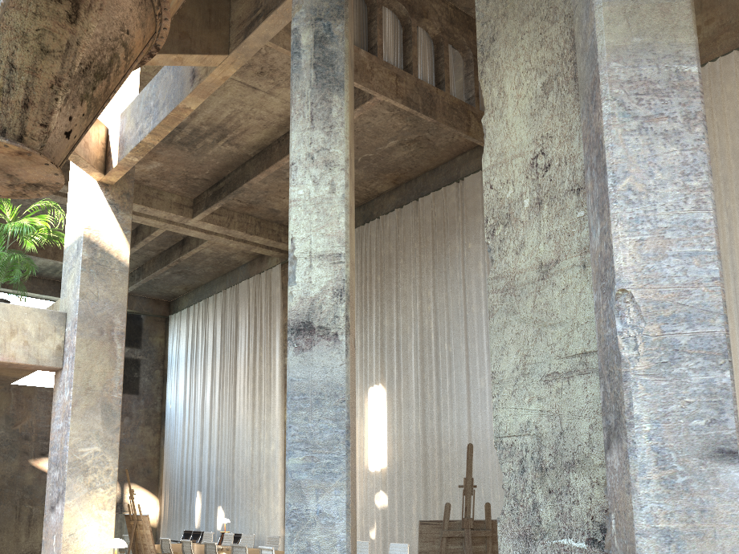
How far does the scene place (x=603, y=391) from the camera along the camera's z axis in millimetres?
2390

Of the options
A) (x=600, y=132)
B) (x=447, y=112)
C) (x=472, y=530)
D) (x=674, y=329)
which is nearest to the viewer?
(x=674, y=329)

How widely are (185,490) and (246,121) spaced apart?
13.9m

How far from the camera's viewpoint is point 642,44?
248cm

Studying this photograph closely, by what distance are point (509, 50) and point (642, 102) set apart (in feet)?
5.34

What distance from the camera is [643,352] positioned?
2.17 m

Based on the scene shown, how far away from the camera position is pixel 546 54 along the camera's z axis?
3712 millimetres

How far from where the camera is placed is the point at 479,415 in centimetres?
1424

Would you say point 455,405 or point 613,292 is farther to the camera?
point 455,405

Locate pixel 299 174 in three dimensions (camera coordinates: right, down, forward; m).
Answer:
(-0.38, -0.54, 3.90)

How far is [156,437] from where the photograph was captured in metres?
25.8

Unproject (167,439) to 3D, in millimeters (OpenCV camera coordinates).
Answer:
(-7366, 5899, 25063)

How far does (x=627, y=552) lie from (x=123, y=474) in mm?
25361

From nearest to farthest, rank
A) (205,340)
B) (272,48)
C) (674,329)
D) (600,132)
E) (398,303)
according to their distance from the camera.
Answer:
1. (674,329)
2. (600,132)
3. (272,48)
4. (398,303)
5. (205,340)

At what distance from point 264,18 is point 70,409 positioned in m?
4.91

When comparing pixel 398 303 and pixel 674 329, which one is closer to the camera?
pixel 674 329

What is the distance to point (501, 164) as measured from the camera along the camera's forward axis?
149 inches

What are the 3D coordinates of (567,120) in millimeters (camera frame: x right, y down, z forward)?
(945, -737, 3521)

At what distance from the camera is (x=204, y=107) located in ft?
47.3

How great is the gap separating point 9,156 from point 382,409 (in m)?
13.1

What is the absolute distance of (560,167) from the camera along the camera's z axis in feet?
11.5

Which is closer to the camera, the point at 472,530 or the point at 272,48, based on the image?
the point at 472,530

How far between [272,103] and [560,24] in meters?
11.2
